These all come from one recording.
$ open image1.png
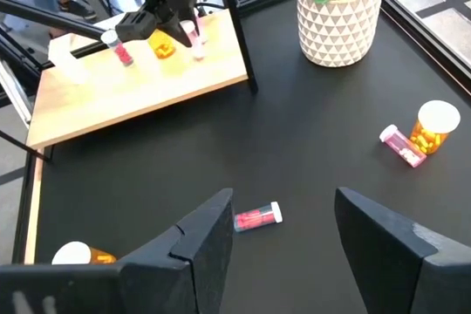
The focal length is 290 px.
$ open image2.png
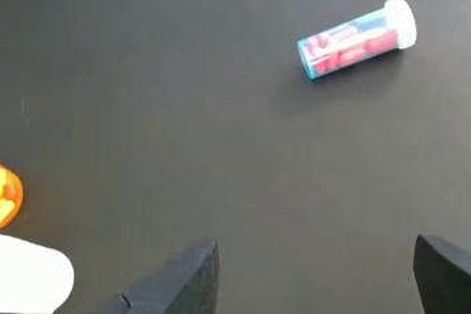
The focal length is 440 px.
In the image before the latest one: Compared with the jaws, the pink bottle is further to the right in the image.
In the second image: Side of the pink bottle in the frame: right.
